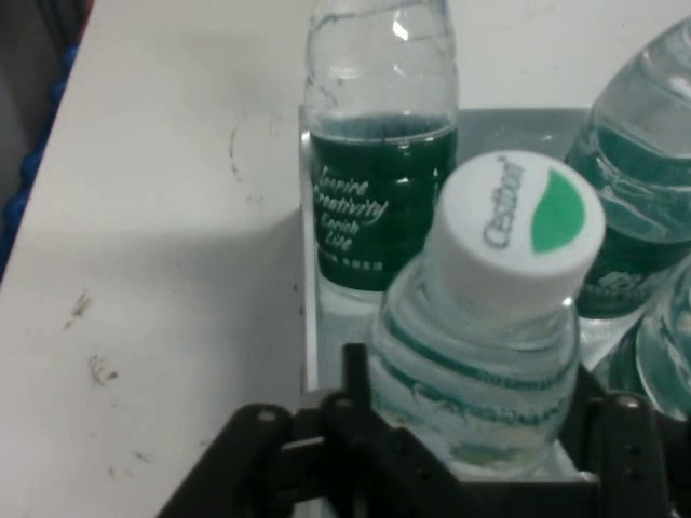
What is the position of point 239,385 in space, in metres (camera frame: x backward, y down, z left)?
(-0.327, 0.064, 0.053)

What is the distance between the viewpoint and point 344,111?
25.4 cm

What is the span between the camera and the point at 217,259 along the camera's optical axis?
368 mm

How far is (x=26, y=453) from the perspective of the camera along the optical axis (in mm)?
305

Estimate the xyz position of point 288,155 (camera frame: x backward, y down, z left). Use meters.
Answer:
(-0.413, -0.065, 0.036)

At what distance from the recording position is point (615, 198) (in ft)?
0.78

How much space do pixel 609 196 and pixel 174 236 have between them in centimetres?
23.7

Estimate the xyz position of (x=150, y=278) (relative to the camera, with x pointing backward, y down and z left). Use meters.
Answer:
(-0.359, 0.011, 0.107)

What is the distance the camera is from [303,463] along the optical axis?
5.12 inches

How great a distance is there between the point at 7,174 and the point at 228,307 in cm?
49.2

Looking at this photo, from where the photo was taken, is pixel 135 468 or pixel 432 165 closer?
pixel 432 165

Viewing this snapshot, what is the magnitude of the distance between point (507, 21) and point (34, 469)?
17.04 inches

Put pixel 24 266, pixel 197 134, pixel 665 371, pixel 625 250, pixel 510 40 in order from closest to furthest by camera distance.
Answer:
pixel 665 371 < pixel 625 250 < pixel 24 266 < pixel 197 134 < pixel 510 40

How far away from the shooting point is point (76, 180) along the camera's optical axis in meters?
0.40

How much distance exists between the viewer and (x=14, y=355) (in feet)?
1.09

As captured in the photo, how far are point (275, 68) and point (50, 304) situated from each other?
0.724 ft

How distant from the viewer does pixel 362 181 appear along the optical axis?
261mm

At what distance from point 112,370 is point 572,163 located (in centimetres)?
23.6

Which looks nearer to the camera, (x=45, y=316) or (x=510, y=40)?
(x=45, y=316)

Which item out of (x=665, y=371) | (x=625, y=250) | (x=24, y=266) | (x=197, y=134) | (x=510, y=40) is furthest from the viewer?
(x=510, y=40)

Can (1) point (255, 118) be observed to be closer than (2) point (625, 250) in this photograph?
No

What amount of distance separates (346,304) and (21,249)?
0.20 meters

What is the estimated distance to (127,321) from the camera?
1.130 ft
